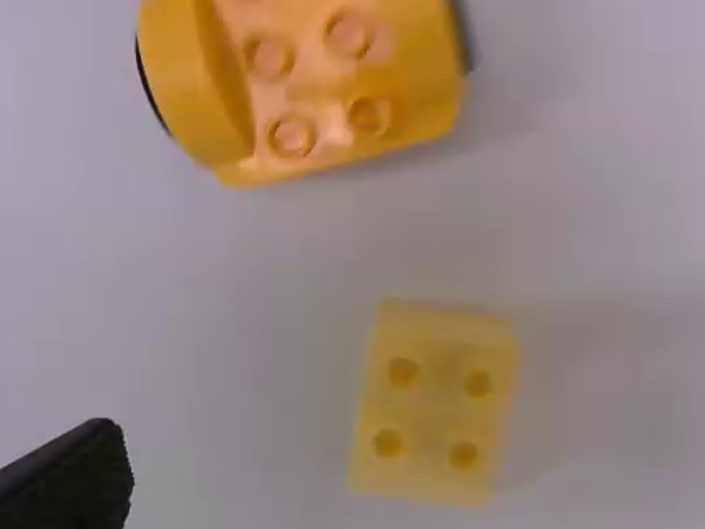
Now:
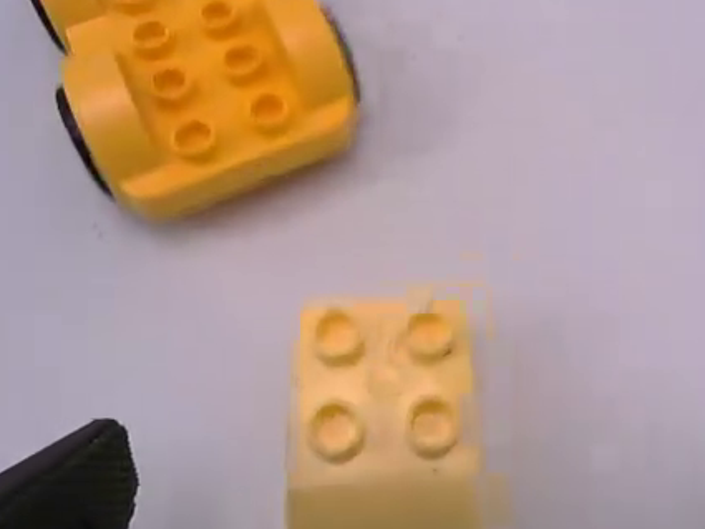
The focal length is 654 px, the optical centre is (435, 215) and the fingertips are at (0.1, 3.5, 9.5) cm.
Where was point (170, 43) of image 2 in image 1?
out of view
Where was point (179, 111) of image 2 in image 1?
[271, 87]
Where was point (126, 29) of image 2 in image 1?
out of view
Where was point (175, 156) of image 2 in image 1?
[263, 147]
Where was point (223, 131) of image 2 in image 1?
[318, 125]
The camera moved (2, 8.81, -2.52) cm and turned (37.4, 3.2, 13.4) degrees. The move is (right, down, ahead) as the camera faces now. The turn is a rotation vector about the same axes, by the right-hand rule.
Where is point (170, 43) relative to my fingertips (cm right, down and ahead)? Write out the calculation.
Same point in image 1: out of view, so can't triangulate
Depth by eye: about 14.5 cm
Right of the camera = (x - centre x) * depth / focal length = (170 - 435) * 14.5 / 654 = -5.9 cm
Down from the camera = (y - centre y) * depth / focal length = (43 - 215) * 14.5 / 654 = -3.8 cm
Offset = (right, down, depth) - fingertips = (-5.9, -3.8, 14.5) - (0.1, 3.5, 9.5) = (-6.0, -7.3, 5.0) cm
Between the fingers? no
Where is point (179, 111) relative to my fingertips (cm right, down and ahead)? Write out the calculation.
Same point in image 1: (271, 87)
Lens distortion: small
With the camera's turn undone = (271, 87) rotated by (-37.4, -3.2, -13.4) degrees = (236, 592)
Parallax in y = 592 - 111 = 481 px
Pixels from centre = 592 - 215 = 377 px
Depth = (focal length * move down - pixels from centre * move ahead) / parallax = (654 * 8.81 - 377 * (-2.52)) / 481 = (5761.74 - (-950.04)) / 481 = 6711.78 / 481 = 14.0 cm
Right of the camera = (x - centre x) * depth / focal length = (179 - 435) * 14.0 / 654 = -5.5 cm
Down from the camera = (y - centre y) * depth / focal length = (111 - 215) * 14.0 / 654 = -2.2 cm
Offset = (right, down, depth) - fingertips = (-5.5, -2.2, 14.0) - (0.1, 3.5, 9.5) = (-5.6, -5.7, 4.5) cm
Between the fingers? no
